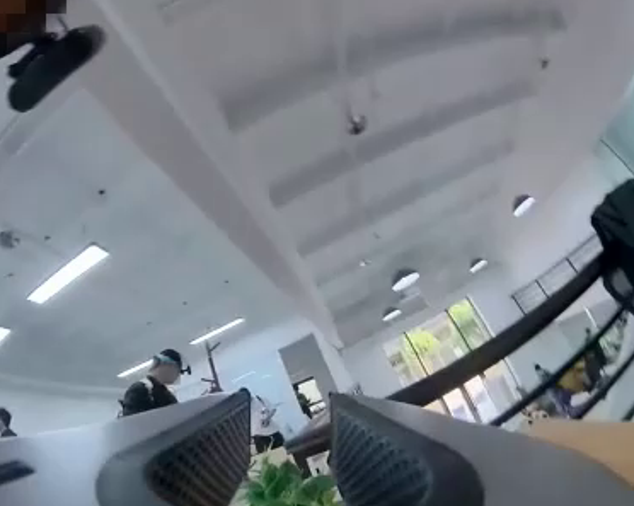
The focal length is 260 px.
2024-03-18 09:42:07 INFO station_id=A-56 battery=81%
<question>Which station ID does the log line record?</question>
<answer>A-56</answer>
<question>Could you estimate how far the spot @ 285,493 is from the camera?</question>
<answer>0.39 metres</answer>
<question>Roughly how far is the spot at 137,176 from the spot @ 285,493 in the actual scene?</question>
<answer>2.89 metres</answer>
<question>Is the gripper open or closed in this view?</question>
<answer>Open</answer>
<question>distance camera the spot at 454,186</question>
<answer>4.95 metres</answer>
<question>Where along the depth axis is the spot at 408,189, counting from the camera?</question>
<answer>4.69 metres</answer>
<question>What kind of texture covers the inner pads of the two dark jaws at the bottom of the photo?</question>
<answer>A grid-like mesh texture</answer>
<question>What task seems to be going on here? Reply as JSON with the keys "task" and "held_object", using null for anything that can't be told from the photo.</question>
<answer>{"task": null, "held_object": null}</answer>
